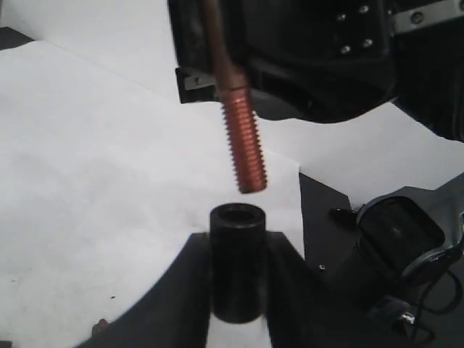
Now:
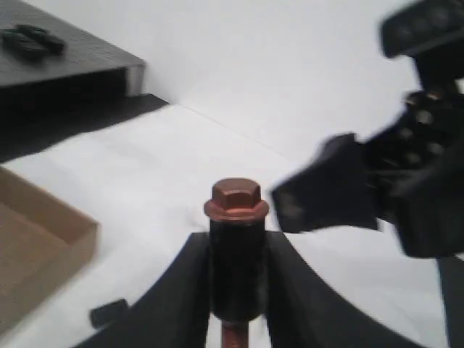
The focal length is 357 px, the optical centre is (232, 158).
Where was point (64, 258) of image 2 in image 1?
out of view
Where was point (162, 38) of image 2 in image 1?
out of view
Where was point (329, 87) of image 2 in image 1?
hidden
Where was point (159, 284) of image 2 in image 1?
on the gripper
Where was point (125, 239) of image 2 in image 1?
out of view
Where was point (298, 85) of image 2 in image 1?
[150, 11]
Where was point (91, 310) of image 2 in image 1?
out of view
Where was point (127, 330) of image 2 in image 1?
on the gripper
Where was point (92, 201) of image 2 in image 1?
out of view
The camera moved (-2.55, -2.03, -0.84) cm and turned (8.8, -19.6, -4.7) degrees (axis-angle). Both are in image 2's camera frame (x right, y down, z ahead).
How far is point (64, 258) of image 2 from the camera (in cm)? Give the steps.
In image 1: out of view, so can't triangulate
Depth by eye ≈ 34.9 cm
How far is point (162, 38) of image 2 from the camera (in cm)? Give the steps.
In image 1: out of view, so can't triangulate
Depth by eye ≈ 83.3 cm
